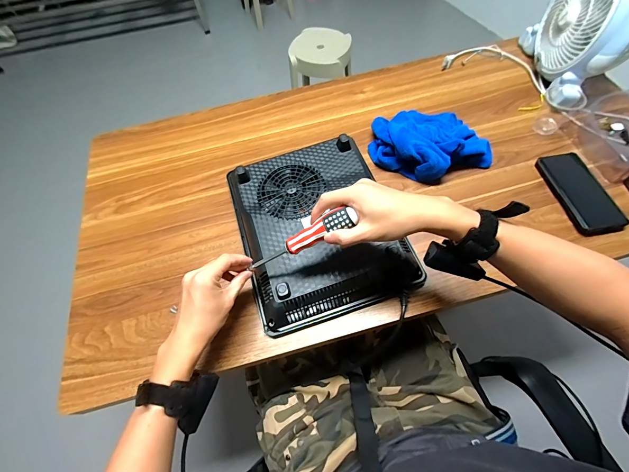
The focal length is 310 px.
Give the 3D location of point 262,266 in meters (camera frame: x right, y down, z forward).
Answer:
(-0.083, 0.049, 0.491)

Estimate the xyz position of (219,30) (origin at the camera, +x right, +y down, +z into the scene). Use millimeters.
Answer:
(-722, -1560, 2339)

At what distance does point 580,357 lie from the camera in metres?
0.69

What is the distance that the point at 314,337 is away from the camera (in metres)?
0.49

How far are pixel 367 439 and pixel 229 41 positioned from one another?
2676mm

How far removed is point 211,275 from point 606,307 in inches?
17.05

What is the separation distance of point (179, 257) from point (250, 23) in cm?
238.7

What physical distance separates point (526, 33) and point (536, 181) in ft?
1.50

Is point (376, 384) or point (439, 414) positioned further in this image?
point (376, 384)

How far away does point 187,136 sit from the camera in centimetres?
71.0

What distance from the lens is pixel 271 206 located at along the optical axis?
1.781 feet

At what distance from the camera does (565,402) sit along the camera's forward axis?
1.612 ft

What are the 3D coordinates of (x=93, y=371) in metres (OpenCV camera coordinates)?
(-0.344, 0.211, 0.479)

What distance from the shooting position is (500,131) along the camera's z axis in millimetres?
656

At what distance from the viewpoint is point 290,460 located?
1.818 ft

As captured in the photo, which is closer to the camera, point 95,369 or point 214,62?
point 95,369

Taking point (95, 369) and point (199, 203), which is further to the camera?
point (199, 203)

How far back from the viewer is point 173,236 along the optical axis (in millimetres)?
588

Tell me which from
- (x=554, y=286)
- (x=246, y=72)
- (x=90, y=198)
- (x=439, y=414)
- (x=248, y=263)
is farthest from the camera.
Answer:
(x=246, y=72)

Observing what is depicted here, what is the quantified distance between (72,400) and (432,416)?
1.913 ft

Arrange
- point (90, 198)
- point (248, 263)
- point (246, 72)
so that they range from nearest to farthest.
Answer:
point (248, 263)
point (90, 198)
point (246, 72)

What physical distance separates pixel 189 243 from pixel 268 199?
0.573 ft

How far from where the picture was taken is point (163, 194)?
0.64m
